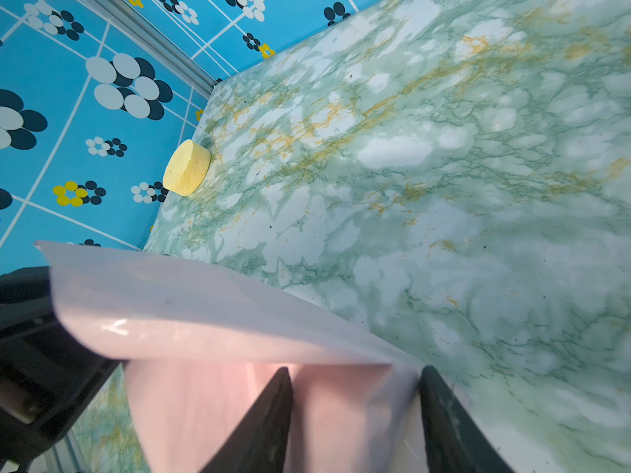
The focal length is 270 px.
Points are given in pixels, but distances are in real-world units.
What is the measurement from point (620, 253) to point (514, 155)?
0.09 meters

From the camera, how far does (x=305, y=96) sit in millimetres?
405

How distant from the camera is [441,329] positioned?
0.601ft

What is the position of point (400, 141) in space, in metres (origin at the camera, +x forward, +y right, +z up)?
(0.260, 0.089, 0.093)

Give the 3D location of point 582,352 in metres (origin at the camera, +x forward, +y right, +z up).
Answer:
(0.129, 0.151, -0.063)

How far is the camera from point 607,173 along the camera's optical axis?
143mm

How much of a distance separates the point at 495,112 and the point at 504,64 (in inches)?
1.90

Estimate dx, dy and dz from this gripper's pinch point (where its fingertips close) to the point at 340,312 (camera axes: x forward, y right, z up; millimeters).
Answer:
(151, 11, -18)

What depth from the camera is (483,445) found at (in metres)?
0.06

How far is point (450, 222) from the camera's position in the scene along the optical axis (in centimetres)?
20.2

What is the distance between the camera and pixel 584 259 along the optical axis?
0.458 ft

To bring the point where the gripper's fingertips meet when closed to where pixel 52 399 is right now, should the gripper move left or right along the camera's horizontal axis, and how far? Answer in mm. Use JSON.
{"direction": "left", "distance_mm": 135}

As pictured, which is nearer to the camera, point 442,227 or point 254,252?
point 442,227

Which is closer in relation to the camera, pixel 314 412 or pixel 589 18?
pixel 314 412

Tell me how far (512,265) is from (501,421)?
9.2cm

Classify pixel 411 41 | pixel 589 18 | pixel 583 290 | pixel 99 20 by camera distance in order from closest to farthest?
pixel 583 290 → pixel 589 18 → pixel 411 41 → pixel 99 20

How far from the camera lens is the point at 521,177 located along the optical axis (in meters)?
0.18

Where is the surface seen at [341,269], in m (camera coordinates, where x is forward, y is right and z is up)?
(0.259, 0.028, -0.030)

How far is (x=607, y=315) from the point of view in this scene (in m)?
0.13

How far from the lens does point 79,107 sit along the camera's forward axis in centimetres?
60.0

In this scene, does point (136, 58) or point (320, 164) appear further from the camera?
point (136, 58)

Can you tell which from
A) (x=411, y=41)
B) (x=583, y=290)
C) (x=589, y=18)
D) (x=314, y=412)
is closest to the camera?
(x=314, y=412)

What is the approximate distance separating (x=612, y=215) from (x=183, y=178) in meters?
0.58

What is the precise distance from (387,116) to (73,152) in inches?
25.09

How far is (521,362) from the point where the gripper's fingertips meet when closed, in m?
0.13

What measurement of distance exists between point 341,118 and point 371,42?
0.11 metres

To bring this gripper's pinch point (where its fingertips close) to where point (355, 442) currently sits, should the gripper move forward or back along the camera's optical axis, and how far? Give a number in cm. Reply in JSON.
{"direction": "back", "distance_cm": 1.7}
